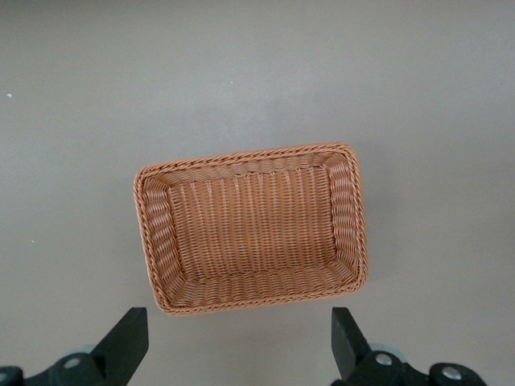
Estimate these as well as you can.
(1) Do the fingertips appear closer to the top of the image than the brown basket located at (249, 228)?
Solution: No.
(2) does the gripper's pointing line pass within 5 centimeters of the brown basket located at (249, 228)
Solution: Yes.
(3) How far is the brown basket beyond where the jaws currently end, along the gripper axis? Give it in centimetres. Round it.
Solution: 37 centimeters.
